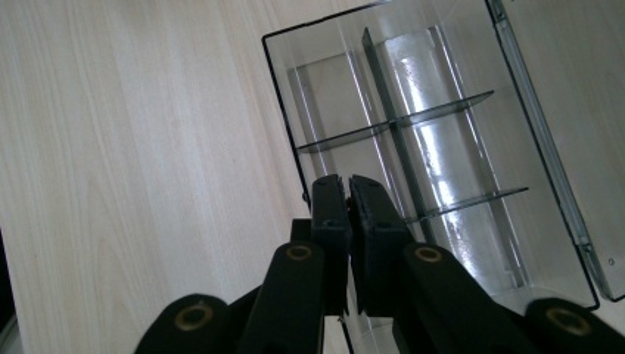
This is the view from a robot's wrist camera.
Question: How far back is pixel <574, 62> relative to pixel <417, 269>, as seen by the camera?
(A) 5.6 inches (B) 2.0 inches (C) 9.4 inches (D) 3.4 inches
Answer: A

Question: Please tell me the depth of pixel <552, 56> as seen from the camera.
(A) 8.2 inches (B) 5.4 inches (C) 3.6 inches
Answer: A

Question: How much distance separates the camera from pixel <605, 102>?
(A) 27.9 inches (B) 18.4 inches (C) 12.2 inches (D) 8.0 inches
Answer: D

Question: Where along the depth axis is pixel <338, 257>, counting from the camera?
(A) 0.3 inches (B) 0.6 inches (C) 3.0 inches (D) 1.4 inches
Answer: C

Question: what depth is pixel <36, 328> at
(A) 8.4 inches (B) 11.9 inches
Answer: A

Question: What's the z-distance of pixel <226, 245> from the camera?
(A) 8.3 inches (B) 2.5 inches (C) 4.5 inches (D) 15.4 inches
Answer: A

